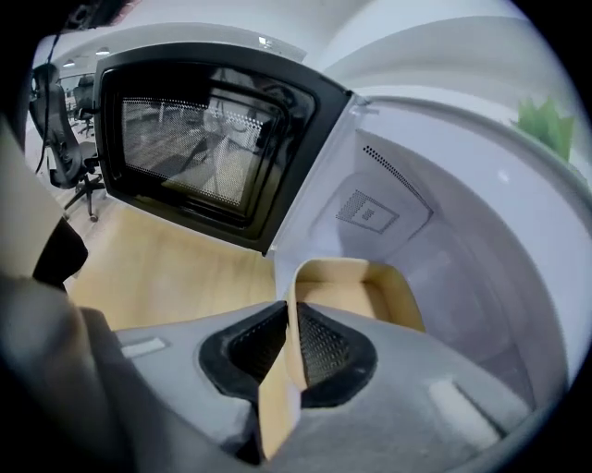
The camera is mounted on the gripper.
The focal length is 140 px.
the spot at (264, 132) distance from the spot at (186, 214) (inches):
7.0
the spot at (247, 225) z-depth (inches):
8.5
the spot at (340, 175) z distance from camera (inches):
6.2
